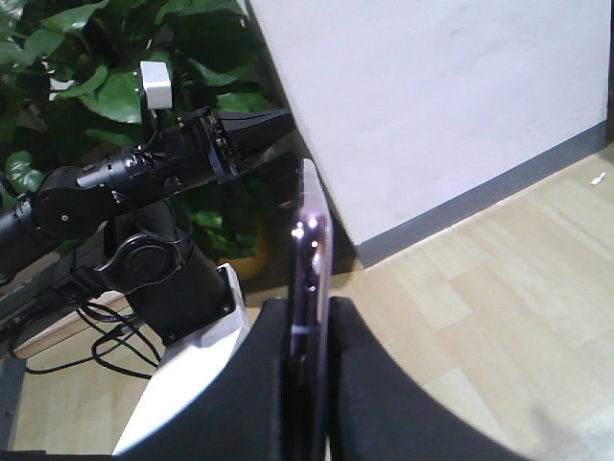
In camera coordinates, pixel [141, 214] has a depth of 43.6 centimetres.
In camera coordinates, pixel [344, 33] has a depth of 111.2 centimetres.
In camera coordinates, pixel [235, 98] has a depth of 121.7 centimetres.
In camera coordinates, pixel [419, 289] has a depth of 143.2 centimetres.
